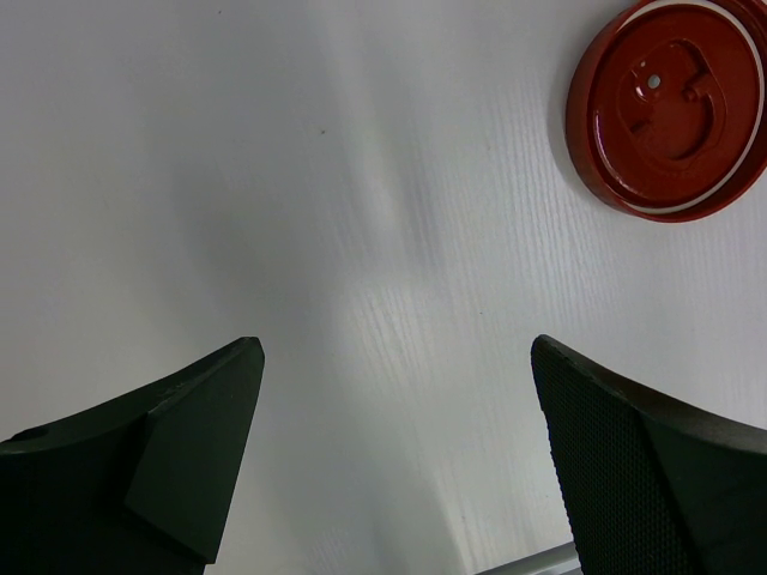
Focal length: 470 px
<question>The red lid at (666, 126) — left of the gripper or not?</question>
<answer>No.</answer>
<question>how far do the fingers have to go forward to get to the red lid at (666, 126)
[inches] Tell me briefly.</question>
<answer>5.8 inches along the approach axis.</answer>
